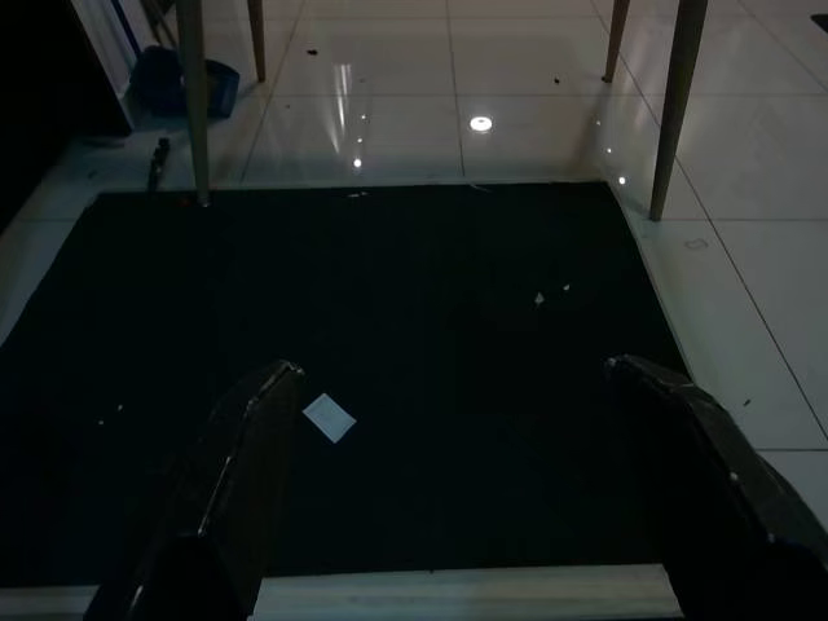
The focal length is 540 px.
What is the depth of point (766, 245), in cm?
112.9
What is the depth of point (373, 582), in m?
0.731
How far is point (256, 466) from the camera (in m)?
0.081
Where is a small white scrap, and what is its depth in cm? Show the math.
Position in the image: (330, 417)
Opposite edges: (318, 428), (340, 406)
Apparent span = √((340 - 318)² + (428 - 406)²) = 31 px
True span ≈ 5.0 cm
Depth = focal length × true span / apparent span = 540 × 5.0 / 31 = 87.1 cm
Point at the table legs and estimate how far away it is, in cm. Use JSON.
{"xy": [679, 105], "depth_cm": 100.9}
